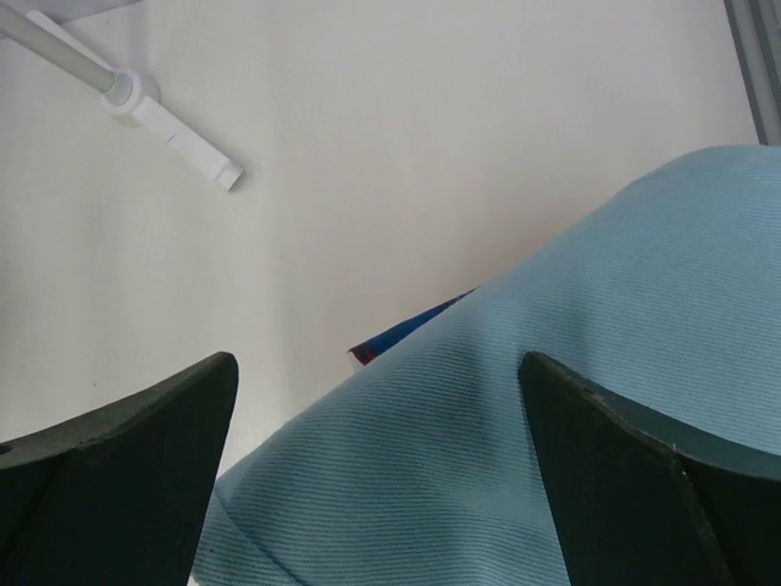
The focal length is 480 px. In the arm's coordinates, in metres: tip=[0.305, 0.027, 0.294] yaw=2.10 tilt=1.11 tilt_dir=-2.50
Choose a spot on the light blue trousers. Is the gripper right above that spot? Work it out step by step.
Light blue trousers: at (470, 421)
Where the gripper would land: (385, 364)
Gap right in the picture ≈ 0.027 m
Gap up in the picture ≈ -0.018 m
Picture right, in the arm's axes = (cos(yaw), sin(yaw)) = (cos(2.10), sin(2.10)) = (-0.505, 0.863)
Picture up, in the arm's axes = (-sin(yaw), cos(yaw)) = (-0.863, -0.505)
Move = gap right · picture right + gap up · picture up = 0.027 · (-0.505, 0.863) + (-0.018) · (-0.863, -0.505) = (0.002, 0.032) m
New position = tip + move = (0.305, 0.027) + (0.002, 0.032) = (0.307, 0.059) m
Length of the move = √(0.002² + 0.032²) = 0.032 m
Lined up (within 0.02 m)? 0.032 ≥ 0.02, so no
